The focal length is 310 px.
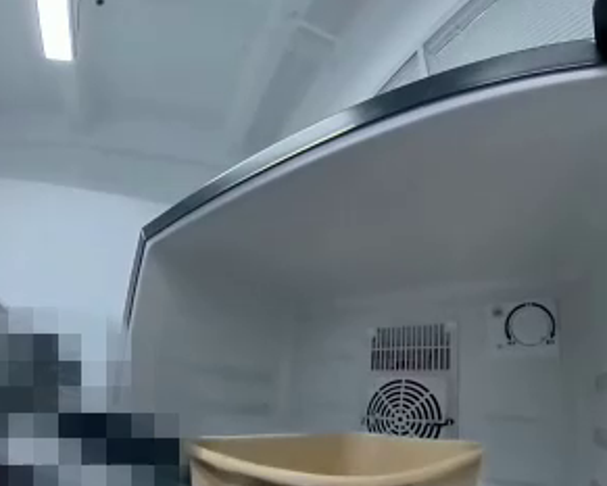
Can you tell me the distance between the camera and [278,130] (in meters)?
2.975

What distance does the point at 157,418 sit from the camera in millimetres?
257

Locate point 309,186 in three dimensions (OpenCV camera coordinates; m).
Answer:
(0.004, -0.036, 0.208)

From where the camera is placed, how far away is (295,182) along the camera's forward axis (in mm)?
207

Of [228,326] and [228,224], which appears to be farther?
[228,326]

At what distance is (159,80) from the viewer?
2543 millimetres

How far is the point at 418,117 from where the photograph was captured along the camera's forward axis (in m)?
0.155

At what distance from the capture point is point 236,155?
312.4 cm

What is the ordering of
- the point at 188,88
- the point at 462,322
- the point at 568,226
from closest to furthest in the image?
the point at 568,226 → the point at 462,322 → the point at 188,88

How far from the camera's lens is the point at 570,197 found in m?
0.154

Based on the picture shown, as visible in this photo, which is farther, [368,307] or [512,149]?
[368,307]

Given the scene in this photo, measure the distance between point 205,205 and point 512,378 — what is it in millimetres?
304

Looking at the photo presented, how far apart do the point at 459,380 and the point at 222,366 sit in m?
0.256

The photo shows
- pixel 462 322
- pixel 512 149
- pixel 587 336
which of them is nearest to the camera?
pixel 512 149

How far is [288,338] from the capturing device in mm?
410

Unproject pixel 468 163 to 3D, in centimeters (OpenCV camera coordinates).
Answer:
(8.7, -4.7, 16.5)

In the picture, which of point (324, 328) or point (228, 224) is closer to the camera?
point (228, 224)

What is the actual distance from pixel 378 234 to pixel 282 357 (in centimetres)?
24.0

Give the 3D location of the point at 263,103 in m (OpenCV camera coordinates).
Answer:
(-0.328, -1.176, 2.727)

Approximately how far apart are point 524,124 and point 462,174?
1.71 inches

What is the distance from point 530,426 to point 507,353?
0.233 feet

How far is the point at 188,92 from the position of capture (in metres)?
2.670

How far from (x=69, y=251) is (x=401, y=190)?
2704 mm
